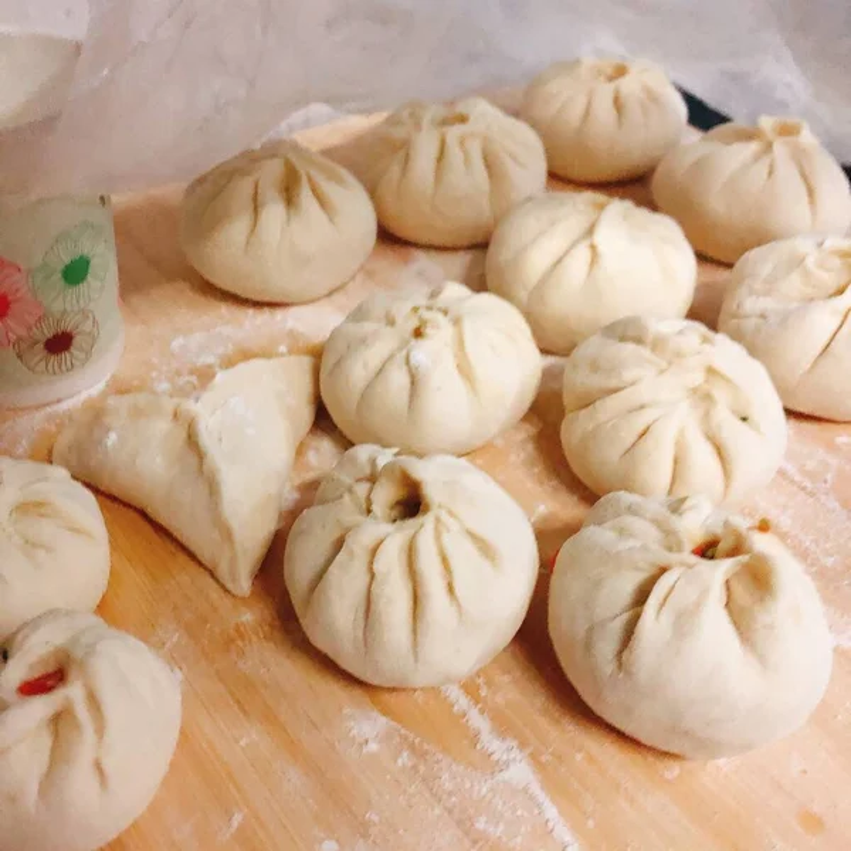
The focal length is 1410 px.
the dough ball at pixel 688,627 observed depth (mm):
397
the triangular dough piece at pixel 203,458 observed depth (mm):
455
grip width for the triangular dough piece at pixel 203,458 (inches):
3.2
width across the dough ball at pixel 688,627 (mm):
84
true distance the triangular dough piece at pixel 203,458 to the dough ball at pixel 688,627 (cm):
16.4
